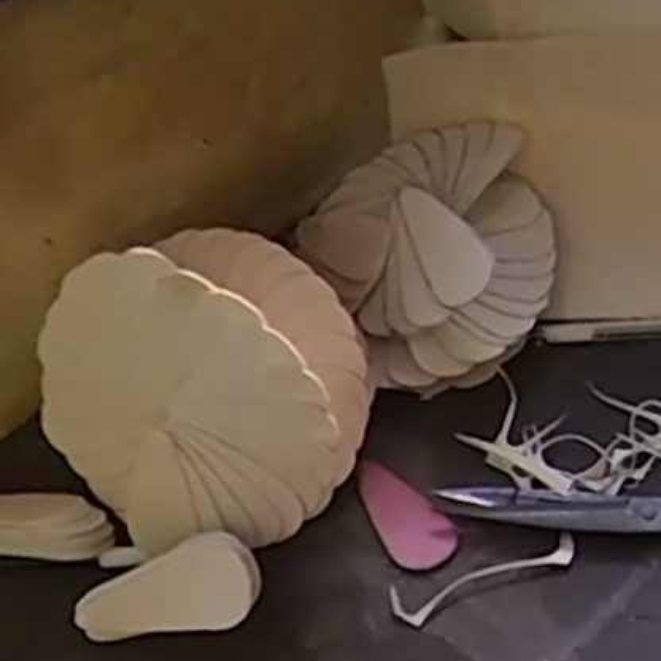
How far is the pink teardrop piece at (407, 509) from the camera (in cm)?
46.8
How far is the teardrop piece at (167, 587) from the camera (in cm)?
41.2
